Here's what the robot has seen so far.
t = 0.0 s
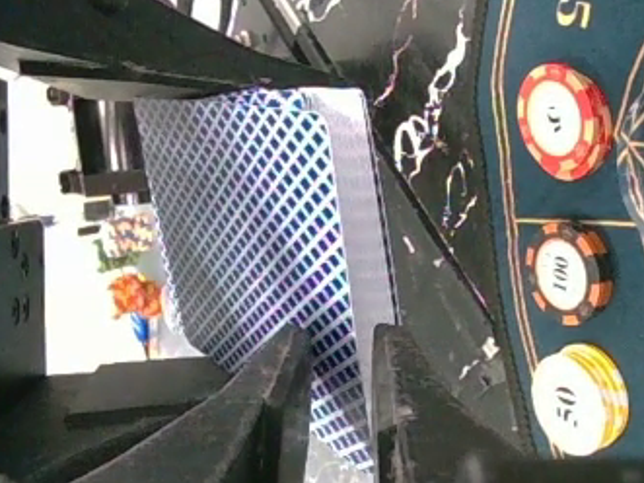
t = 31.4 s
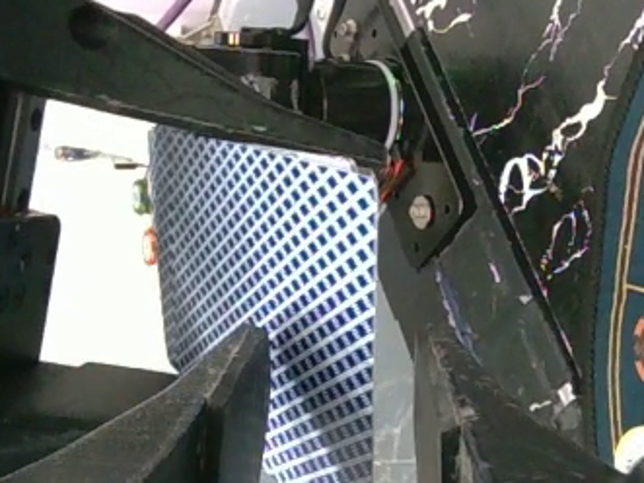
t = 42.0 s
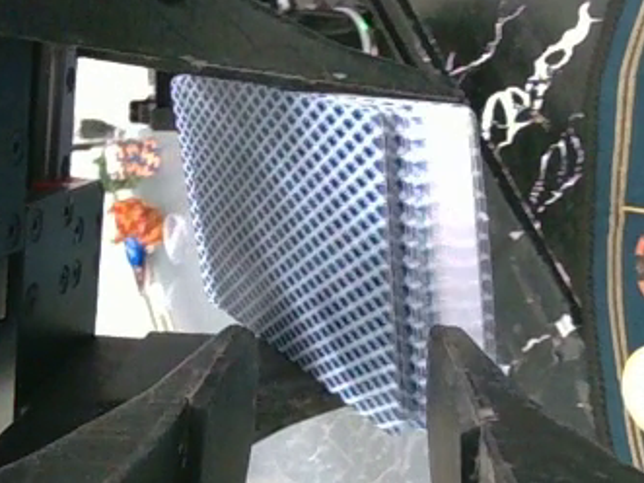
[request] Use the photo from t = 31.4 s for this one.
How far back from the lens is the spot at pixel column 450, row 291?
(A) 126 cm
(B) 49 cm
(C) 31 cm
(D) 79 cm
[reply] (B)
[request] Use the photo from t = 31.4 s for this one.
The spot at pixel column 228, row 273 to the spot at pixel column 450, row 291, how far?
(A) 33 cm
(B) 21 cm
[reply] (A)
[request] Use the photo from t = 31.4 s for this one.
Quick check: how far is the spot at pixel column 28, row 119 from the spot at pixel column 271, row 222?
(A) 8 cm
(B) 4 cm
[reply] (A)
